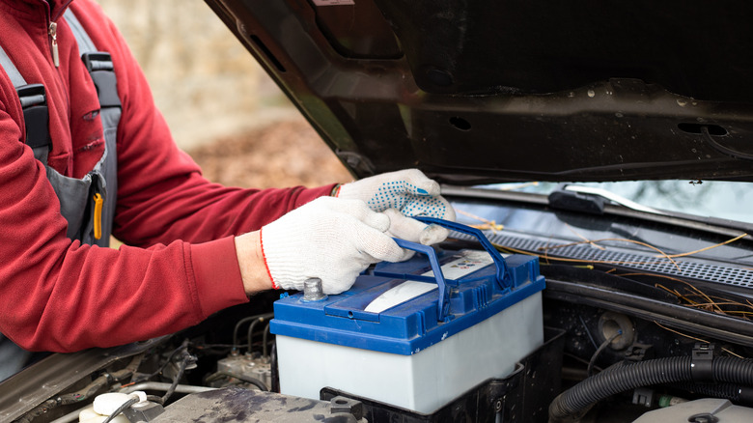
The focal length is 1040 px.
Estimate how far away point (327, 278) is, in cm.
105.2
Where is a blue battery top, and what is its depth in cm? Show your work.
Position in the image: (412, 299)
Opposite edges: (271, 330), (538, 272)
Span in the image = sqrt((538 - 271)**2 + (330 - 272)**2) = 273 px
Physical span ~ 27.1 cm
Distance = focal length * physical span / span in the image = 1040 * 27.1 / 273 = 103.2 cm
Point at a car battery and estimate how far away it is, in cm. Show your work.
Position in the image: (413, 326)
Opposite edges: (278, 359), (539, 297)
Span in the image = sqrt((539 - 278)**2 + (359 - 297)**2) = 268 px
Physical span ~ 26.6 cm
Distance = focal length * physical span / span in the image = 1040 * 26.6 / 268 = 103.2 cm
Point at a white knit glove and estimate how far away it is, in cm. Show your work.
Position in the image: (326, 243)
Opposite edges: (264, 255), (386, 234)
Span in the image = sqrt((386 - 264)**2 + (255 - 234)**2) = 124 px
Physical span ~ 12.7 cm
Distance = focal length * physical span / span in the image = 1040 * 12.7 / 124 = 106.5 cm
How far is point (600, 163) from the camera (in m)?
1.194
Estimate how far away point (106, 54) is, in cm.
130.7
